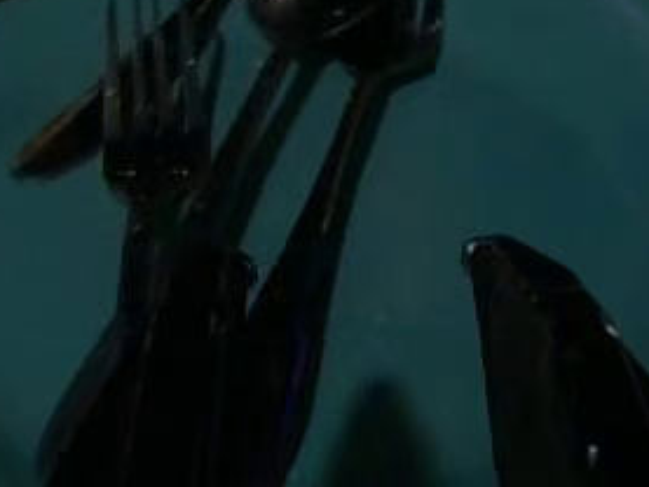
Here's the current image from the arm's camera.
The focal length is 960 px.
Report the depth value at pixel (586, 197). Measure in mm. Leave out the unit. 200
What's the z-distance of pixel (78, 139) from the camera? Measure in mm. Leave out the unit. 230
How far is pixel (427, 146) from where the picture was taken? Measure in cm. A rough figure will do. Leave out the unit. 22
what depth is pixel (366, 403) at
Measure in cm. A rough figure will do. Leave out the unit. 16
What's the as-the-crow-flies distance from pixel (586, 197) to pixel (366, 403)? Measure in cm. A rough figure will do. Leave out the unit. 7
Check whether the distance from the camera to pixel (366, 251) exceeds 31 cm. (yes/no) no
